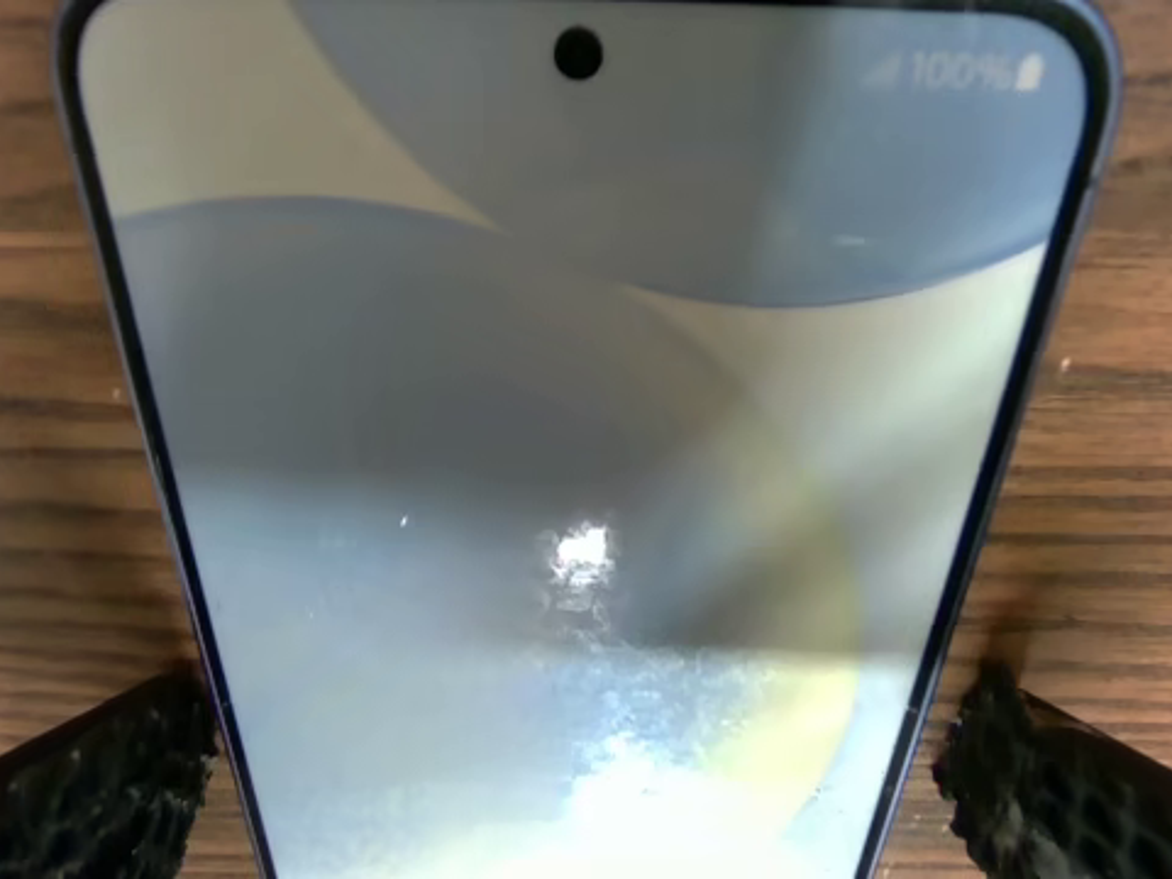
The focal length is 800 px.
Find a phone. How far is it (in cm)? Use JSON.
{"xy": [570, 367], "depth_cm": 6.9}
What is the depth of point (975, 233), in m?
0.066
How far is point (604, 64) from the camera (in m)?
0.060
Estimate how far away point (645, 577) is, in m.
0.084
